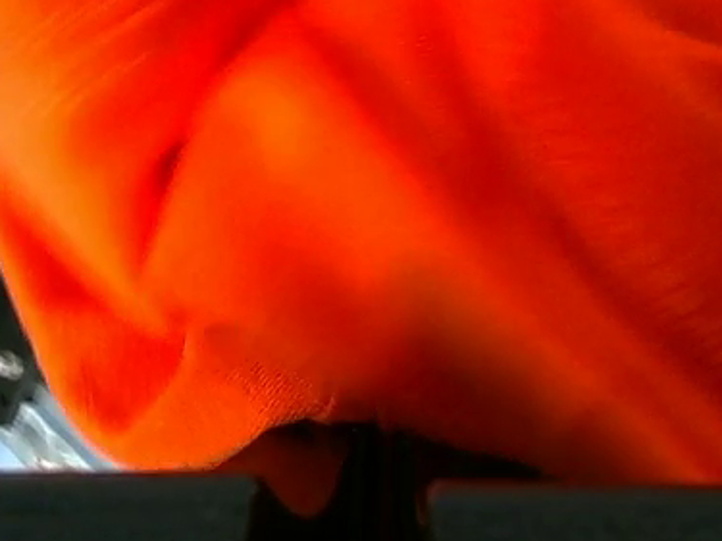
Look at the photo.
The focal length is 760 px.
(1) Okay, the surface at 151,484 versus the surface at 91,154: which one's closer to the camera?
Solution: the surface at 151,484
(2) Using depth, how far is the surface at 405,362 from the surface at 262,449?
Solution: about 0.8 in
(3) the depth at the surface at 287,418?
Solution: about 3.8 in
